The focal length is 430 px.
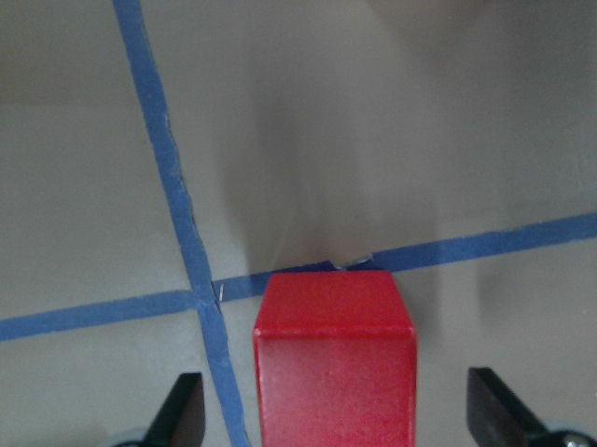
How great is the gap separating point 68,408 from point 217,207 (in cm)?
12.2

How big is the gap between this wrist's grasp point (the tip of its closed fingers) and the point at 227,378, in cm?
5.5

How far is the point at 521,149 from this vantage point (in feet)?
0.525

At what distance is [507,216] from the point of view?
0.546 ft

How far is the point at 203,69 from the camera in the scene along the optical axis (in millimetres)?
160

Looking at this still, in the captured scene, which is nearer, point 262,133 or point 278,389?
point 278,389

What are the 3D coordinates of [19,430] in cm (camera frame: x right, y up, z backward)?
(-13.4, -9.9, -20.5)

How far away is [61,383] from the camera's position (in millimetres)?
197

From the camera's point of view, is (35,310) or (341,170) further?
(35,310)

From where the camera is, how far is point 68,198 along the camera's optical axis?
6.89 inches

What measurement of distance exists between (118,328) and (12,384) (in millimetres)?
62

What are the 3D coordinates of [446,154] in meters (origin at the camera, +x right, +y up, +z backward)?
(0.054, 0.026, -0.162)

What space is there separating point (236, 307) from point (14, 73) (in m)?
0.125

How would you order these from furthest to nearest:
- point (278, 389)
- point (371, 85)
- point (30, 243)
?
1. point (30, 243)
2. point (371, 85)
3. point (278, 389)

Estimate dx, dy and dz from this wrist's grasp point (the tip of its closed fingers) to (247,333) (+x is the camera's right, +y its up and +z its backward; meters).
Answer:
(-0.034, 0.010, -0.025)

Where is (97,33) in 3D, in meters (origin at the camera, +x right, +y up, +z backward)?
(-0.075, 0.070, -0.159)

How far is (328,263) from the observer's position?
17.5 cm

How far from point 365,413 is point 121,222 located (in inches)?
4.63

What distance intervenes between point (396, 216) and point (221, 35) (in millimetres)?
94

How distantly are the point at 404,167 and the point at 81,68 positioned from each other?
12.7cm

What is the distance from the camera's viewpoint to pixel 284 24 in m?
0.155

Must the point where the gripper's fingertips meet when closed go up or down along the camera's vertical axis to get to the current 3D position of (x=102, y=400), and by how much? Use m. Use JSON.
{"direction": "down", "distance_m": 0.024}

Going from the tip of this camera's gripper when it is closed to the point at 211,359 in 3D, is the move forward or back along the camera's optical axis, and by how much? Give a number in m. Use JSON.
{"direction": "forward", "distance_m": 0.029}

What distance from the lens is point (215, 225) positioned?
0.572ft

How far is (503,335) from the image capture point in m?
0.178

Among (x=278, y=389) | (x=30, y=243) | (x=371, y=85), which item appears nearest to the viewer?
(x=278, y=389)
